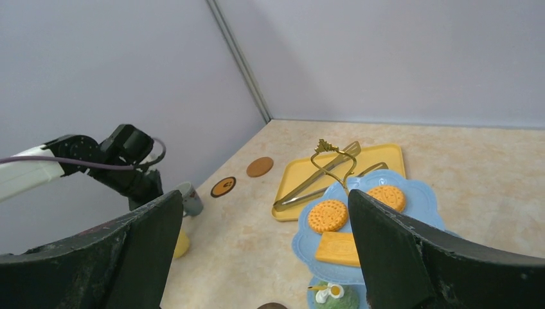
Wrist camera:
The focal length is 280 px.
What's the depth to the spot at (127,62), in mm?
From the viewpoint of this photo, the spot at (127,62) is 795 millimetres away.
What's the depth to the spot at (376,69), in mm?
From the viewpoint of this photo, the spot at (376,69) is 740 millimetres away.
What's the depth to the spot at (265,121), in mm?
From the viewpoint of this photo, the spot at (265,121) is 1169 millimetres away.
